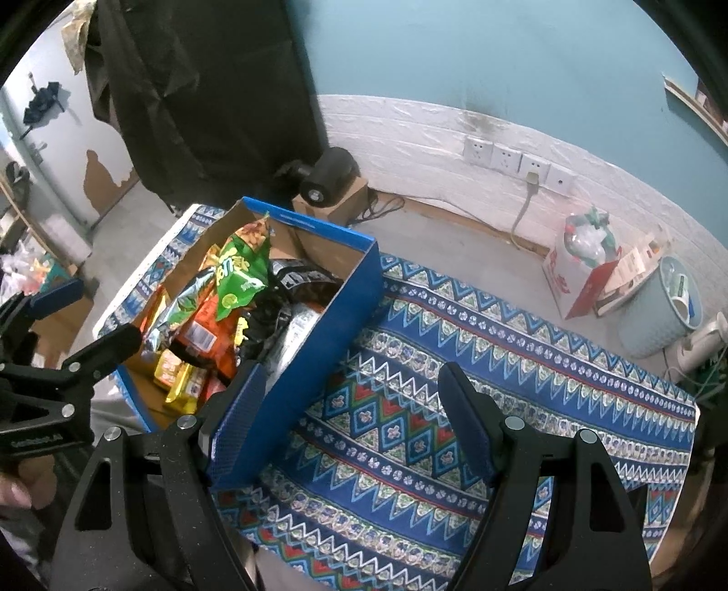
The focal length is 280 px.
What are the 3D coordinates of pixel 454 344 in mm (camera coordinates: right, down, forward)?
(124, 61, 320)

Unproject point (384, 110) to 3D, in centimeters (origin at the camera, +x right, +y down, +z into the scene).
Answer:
(9.9, -55.5, 71.6)

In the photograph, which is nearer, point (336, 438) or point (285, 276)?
point (336, 438)

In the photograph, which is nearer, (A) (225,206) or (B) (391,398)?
(B) (391,398)

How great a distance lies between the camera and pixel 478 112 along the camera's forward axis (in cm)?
57.0

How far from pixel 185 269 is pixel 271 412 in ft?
0.766

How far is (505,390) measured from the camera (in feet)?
0.937

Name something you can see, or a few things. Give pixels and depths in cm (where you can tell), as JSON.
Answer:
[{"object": "blue box wall", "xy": [319, 350], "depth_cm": 26.3}, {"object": "small carton", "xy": [343, 207], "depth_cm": 90.9}, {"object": "pale blue bin", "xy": [664, 309]}, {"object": "patterned tablecloth", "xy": [477, 348], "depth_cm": 31.3}]

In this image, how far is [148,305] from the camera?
0.296 meters

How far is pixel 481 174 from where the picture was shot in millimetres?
720

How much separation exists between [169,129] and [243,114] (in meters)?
0.210

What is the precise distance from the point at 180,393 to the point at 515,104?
88.1 centimetres

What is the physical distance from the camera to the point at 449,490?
0.783ft

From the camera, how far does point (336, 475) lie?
251 millimetres

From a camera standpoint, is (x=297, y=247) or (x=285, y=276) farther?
(x=297, y=247)

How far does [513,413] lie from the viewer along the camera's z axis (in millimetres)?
270

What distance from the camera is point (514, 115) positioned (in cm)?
51.5

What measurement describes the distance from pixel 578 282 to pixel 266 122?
94.8 centimetres
